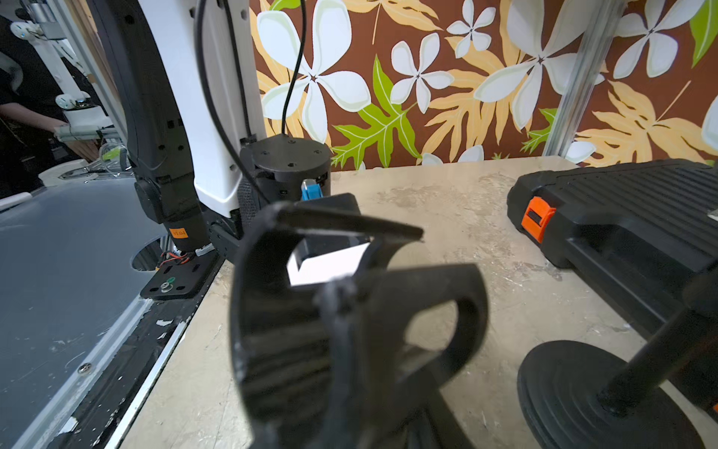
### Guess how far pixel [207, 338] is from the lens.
0.282 metres.

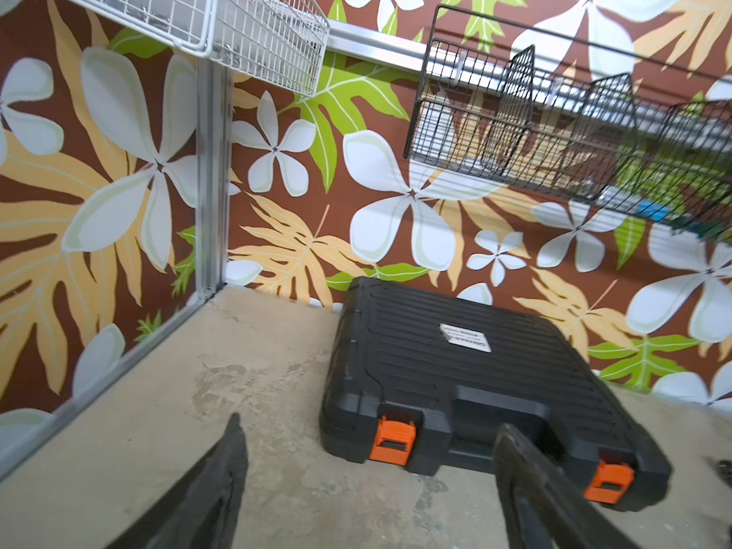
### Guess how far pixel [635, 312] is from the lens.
0.529 metres.

